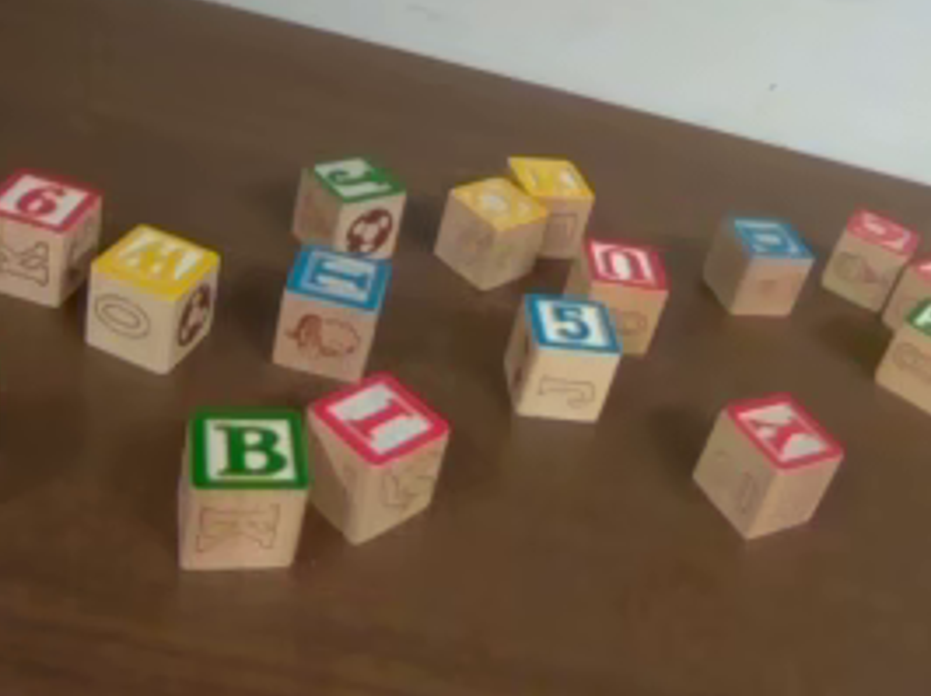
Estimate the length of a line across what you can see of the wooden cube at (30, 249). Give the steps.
Actual size ≈ 4.0 cm
Opposite edges: (19, 294), (50, 175)
Apparent size = √((50 - 19)² + (294 - 175)²) = 123 px
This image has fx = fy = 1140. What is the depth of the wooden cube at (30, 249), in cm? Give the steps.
Distance = focal length · actual size / apparent size = 1140 · 4.0 / 123 = 37.1 cm
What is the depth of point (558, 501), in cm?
35.4
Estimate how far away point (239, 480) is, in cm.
28.9
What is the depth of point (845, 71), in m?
0.615
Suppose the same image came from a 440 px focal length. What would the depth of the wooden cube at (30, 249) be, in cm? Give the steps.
Distance = focal length · actual size / apparent size = 440 · 4.0 / 123 = 14.3 cm
